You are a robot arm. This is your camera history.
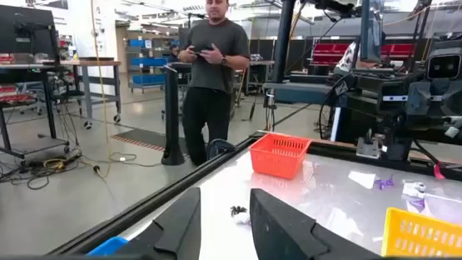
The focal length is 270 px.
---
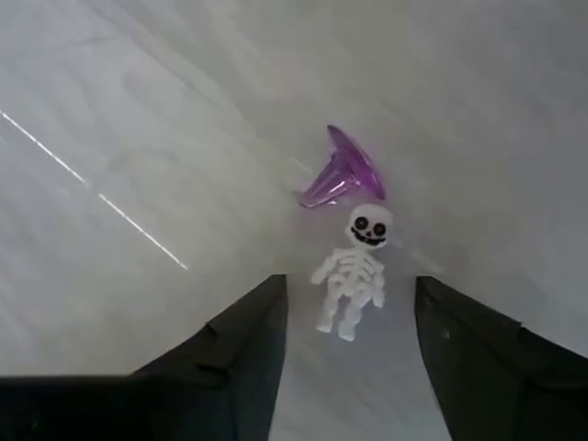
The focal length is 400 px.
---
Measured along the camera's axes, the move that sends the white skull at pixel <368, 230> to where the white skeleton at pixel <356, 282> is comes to 0.1 inches left, 0.5 inches down and 0.1 inches back.
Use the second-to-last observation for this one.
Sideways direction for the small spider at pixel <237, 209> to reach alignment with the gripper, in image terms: left.
